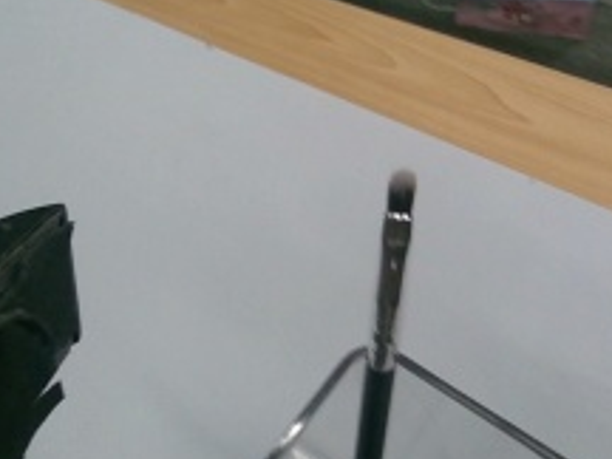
range to the brush seen at x=381, y=355: 11.2 cm
d(pixel x=301, y=315, the brush seen at x=381, y=355): 13.4 cm
range to pixel x=126, y=378: 23.5 cm
range pixel x=483, y=111 to pixel x=128, y=157: 18.9 cm
